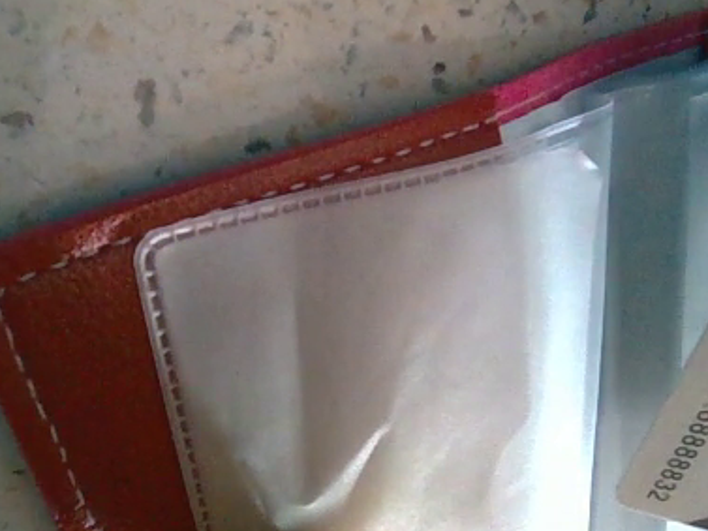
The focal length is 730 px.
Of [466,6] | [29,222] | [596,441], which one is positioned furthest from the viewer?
[596,441]

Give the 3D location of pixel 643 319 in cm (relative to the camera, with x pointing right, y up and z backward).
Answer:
(4.1, -0.8, -10.7)

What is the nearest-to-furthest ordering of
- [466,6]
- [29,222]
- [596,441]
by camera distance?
[29,222]
[466,6]
[596,441]

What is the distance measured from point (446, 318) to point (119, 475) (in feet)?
0.14

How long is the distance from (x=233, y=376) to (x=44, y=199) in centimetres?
2.7

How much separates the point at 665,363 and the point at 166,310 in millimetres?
73

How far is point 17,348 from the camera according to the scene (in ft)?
0.22

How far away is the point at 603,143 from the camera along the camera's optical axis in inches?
3.84

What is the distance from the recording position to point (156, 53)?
0.07 m

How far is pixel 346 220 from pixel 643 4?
54 millimetres

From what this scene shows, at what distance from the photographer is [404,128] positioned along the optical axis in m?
0.08

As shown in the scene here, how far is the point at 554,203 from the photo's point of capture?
0.306 feet

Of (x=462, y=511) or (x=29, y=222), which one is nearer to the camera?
(x=29, y=222)

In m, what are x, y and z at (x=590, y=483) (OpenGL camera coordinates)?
(0.036, -0.033, -0.111)

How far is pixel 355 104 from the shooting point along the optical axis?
0.08m

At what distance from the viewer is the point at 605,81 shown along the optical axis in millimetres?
98

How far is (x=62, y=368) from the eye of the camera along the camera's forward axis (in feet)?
0.23

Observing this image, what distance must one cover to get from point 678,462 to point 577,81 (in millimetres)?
52

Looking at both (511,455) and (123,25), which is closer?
(123,25)

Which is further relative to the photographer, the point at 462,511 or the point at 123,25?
the point at 462,511

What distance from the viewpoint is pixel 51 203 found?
0.225ft

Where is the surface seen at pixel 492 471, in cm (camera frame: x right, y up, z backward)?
(1.9, -2.8, -9.9)
